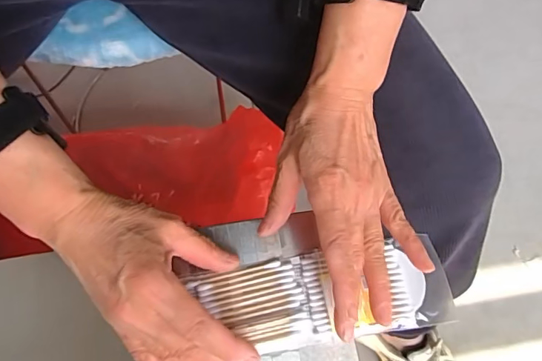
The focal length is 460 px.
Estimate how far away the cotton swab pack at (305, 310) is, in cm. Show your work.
Edges: (210, 315), (447, 278)
Actual span: about 17.4 cm
Span in pixels = sqrt((447 - 210)^2 + (315 - 278)^2) = 240 px
Distance = focal length * actual span / span in pixels = 460 * 17.4 / 240 = 33.3 cm
